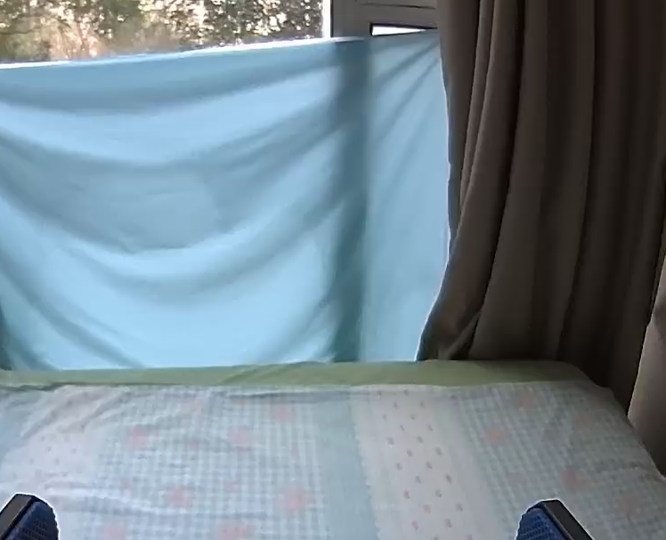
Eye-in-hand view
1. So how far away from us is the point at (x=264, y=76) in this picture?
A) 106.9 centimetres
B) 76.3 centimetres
A) 106.9 centimetres
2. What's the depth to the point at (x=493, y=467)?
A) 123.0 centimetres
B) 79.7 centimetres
B) 79.7 centimetres
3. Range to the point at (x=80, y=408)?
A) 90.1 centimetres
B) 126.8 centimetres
A) 90.1 centimetres
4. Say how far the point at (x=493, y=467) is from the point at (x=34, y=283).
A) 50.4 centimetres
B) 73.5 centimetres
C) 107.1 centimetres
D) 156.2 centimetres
C) 107.1 centimetres
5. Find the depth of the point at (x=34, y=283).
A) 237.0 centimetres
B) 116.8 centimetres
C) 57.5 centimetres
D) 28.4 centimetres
B) 116.8 centimetres
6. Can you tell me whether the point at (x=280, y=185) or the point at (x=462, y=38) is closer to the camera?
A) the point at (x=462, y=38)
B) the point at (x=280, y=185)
A) the point at (x=462, y=38)
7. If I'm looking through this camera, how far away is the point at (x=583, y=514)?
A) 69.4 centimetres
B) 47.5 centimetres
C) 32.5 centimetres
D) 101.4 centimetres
A) 69.4 centimetres
